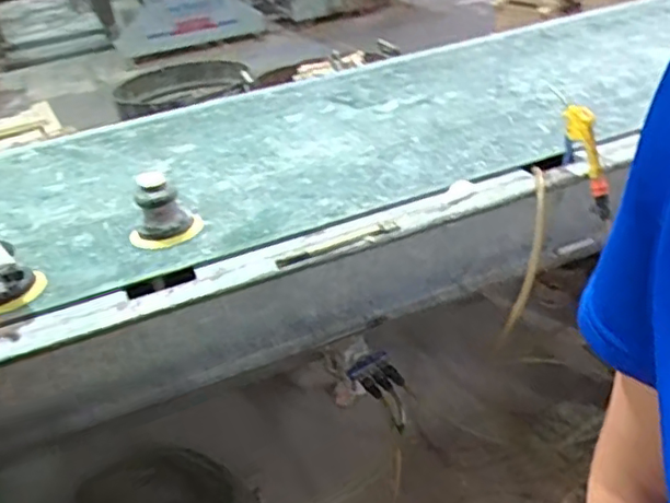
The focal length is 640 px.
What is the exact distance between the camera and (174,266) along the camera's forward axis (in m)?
0.991

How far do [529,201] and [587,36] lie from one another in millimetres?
1000

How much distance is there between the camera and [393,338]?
161.0 cm

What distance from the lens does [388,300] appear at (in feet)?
3.625

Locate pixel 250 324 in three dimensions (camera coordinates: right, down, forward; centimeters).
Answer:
(-13.4, 11.5, 101.5)

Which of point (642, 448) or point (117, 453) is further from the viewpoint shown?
point (117, 453)

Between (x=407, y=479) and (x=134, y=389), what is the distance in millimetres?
654

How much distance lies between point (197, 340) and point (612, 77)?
1164 mm

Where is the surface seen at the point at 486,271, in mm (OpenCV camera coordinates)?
(280, 37, 1190)

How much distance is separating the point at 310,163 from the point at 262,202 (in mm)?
188

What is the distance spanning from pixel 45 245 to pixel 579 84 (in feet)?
3.961

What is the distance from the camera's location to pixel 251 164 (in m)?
1.314

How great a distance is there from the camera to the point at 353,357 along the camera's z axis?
4.522 feet

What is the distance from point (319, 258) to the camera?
983 millimetres

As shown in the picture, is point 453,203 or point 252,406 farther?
point 252,406

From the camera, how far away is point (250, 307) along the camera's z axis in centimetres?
99.1

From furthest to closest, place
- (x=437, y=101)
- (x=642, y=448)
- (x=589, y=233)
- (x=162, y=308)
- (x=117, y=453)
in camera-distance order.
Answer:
(x=437, y=101) → (x=117, y=453) → (x=589, y=233) → (x=162, y=308) → (x=642, y=448)

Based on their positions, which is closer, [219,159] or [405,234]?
[405,234]

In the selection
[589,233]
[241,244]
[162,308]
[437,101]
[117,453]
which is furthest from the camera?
[437,101]

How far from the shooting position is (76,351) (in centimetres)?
90.0

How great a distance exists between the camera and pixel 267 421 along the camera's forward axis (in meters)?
1.539

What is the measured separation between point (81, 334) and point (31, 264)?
188 millimetres

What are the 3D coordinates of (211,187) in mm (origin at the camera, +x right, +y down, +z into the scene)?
(-234, -122, 1223)
